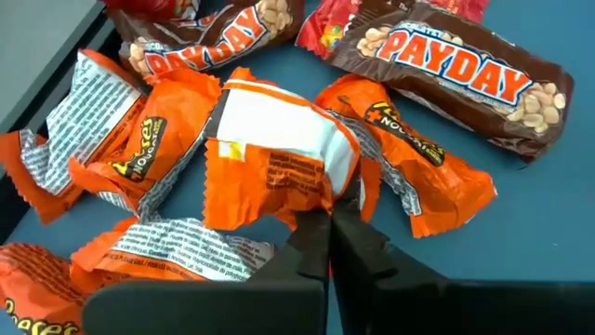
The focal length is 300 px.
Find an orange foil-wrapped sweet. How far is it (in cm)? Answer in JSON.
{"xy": [278, 159], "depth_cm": 8.5}
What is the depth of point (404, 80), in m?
0.12
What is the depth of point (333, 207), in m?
0.10
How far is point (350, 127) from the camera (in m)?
0.11
